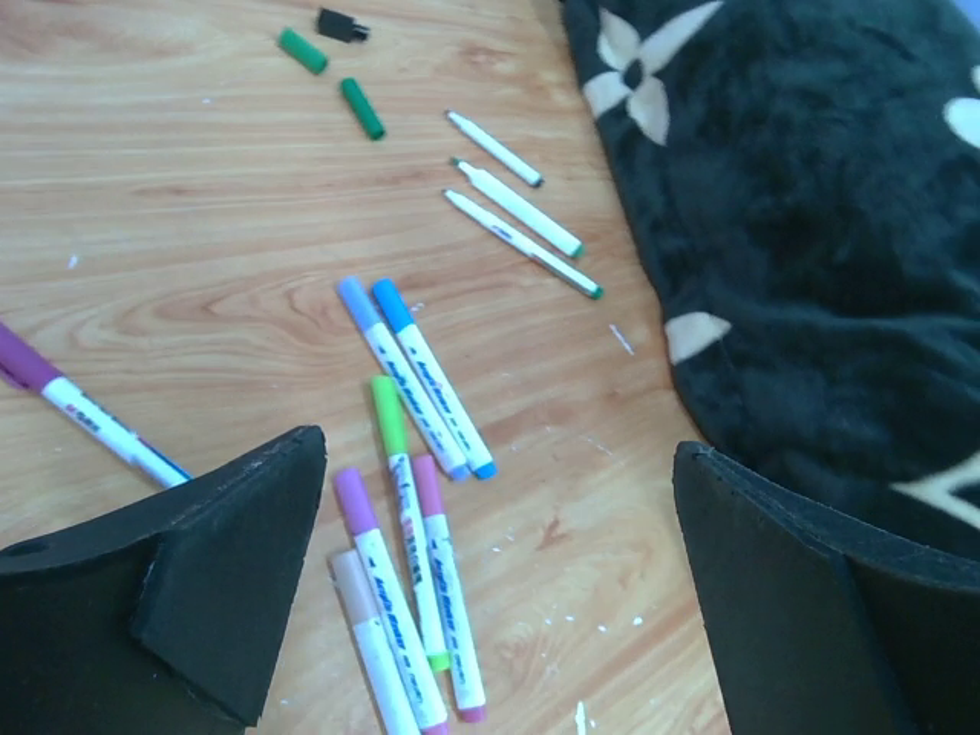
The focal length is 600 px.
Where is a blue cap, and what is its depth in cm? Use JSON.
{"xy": [386, 291], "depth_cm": 33.0}
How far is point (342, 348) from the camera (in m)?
0.312
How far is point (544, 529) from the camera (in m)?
0.330
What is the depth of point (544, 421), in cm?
36.1
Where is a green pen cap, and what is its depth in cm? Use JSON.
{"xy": [383, 386], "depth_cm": 30.4}
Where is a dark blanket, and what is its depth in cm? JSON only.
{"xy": [790, 141], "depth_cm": 38.9}
